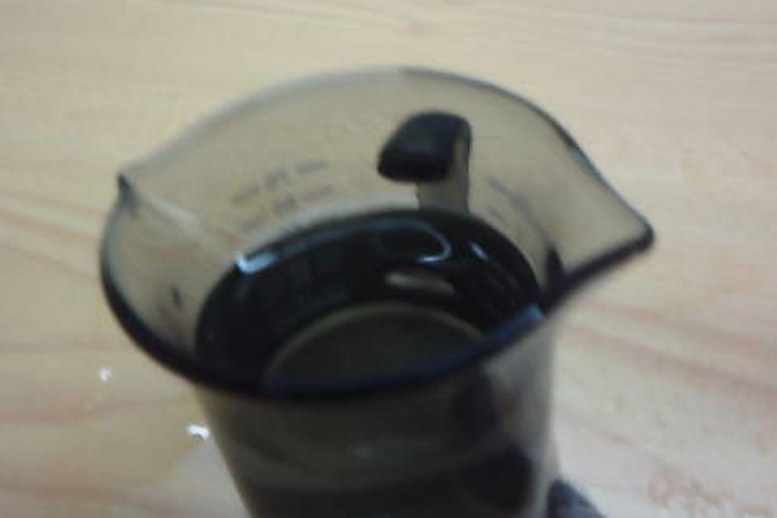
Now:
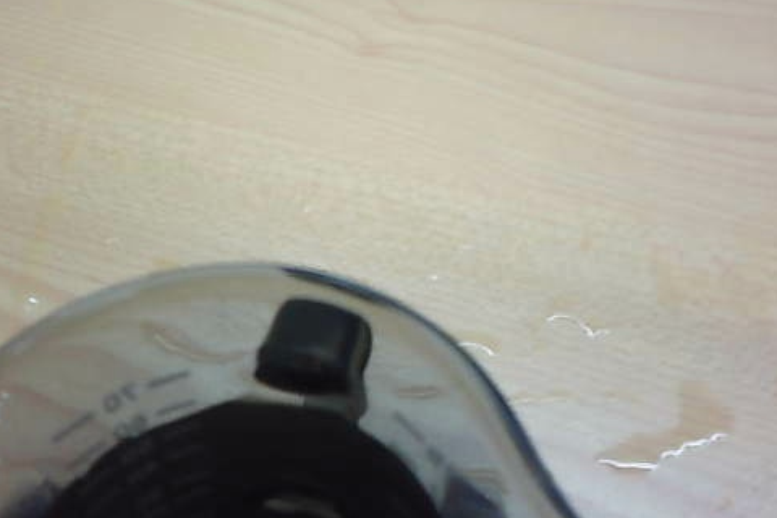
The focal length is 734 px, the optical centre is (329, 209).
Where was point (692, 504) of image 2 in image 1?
[723, 338]
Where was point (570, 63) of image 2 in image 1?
[604, 20]
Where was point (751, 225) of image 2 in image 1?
out of view
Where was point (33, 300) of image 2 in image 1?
hidden
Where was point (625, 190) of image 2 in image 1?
[657, 110]
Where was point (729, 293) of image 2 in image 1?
[758, 179]
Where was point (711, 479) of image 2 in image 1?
[741, 319]
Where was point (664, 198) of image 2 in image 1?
[695, 113]
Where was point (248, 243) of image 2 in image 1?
hidden
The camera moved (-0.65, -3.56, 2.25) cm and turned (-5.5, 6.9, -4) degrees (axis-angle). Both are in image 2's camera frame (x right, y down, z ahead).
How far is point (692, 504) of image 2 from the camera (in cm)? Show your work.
Same point in image 1: (723, 338)
Lens distortion: small
Without the rotation = (723, 338) rotated by (5.5, -6.9, 4) degrees = (605, 284)
Parallax in y = 284 - 504 = -220 px
Pixels from centre = 284 - 209 = 75 px
Depth = (focal length * move down - pixels from centre * move ahead) / parallax = (734 * (-3.56) - 75 * 2.25) / (-220) = (-2613.04 - 168.75) / (-220) = -2781.79 / (-220) = 12.6 cm
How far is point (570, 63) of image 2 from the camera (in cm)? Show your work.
Same point in image 1: (604, 20)
Lens distortion: small
Without the rotation = (604, 20) rotated by (5.5, -6.9, 4) degrees = (528, -32)
Parallax in y = -32 - 63 = -95 px
Pixels from centre = -32 - 209 = -241 px
Depth = (focal length * move down - pixels from centre * move ahead) / parallax = (734 * (-3.56) - (-241) * 2.25) / (-95) = (-2613.04 - (-542.25)) / (-95) = -2070.79 / (-95) = 21.8 cm
